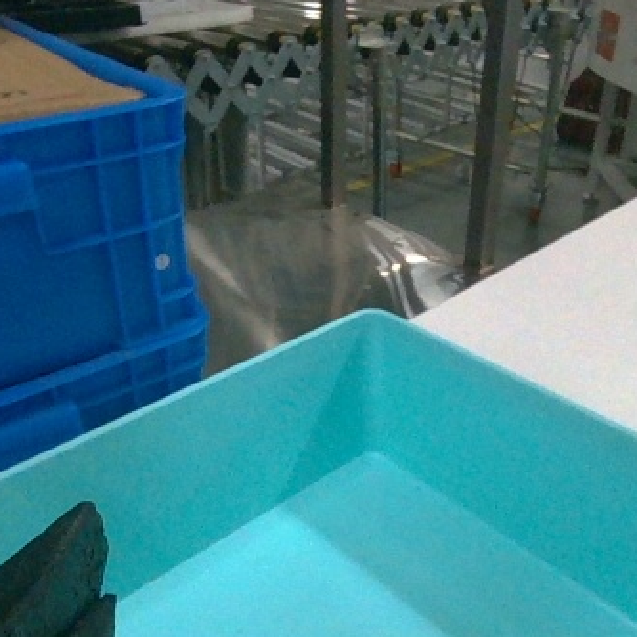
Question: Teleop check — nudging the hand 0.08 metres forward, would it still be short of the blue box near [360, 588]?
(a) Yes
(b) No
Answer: a

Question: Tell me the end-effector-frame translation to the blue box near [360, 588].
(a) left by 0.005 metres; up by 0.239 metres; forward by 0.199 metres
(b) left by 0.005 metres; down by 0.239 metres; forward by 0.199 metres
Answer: b

